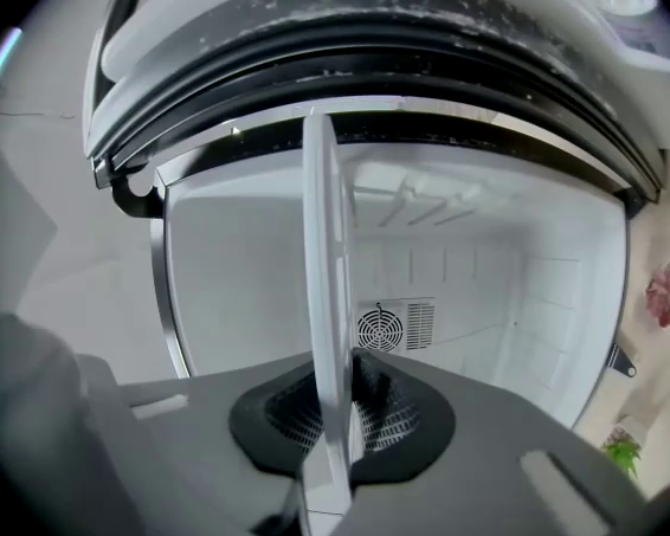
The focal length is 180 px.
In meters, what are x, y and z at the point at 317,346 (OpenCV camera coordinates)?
(-0.007, 0.030, 0.066)

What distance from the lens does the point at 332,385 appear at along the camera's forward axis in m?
0.07

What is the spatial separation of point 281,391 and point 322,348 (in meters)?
0.02

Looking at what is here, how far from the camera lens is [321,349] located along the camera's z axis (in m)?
0.07

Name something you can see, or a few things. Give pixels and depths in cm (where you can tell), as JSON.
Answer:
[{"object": "white slab", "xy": [324, 314], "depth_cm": 6.5}, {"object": "round vent", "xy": [380, 323]}]

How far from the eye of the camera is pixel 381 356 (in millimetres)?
86

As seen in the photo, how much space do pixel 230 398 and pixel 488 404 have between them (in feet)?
0.31

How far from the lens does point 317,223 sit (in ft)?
0.21

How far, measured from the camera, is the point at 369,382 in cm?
8.0

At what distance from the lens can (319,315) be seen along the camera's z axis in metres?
0.07

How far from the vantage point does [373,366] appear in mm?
78

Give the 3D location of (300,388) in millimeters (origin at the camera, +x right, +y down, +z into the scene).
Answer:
(-16, 52, 68)

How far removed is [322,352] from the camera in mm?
66
